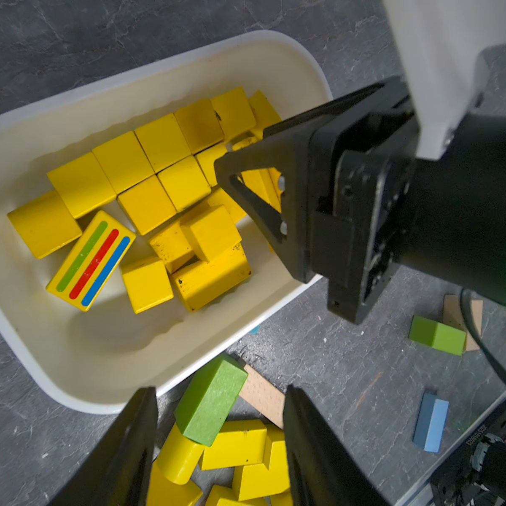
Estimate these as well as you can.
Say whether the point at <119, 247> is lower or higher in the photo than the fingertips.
The point at <119, 247> is higher in the photo.

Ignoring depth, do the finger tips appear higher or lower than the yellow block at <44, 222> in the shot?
In the shot, the finger tips appear lower than the yellow block at <44, 222>.

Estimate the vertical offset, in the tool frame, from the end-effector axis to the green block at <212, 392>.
It's 10.7 cm down in the gripper's frame.

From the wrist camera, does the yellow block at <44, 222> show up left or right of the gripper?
Confirmed: left.

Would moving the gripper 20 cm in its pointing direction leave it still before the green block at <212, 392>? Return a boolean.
false

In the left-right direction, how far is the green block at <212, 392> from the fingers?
Close to 0.4 cm to the left.

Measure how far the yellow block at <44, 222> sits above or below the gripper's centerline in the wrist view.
Roughly 2.2 cm up.

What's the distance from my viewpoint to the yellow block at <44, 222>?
It's about 17.1 cm away.

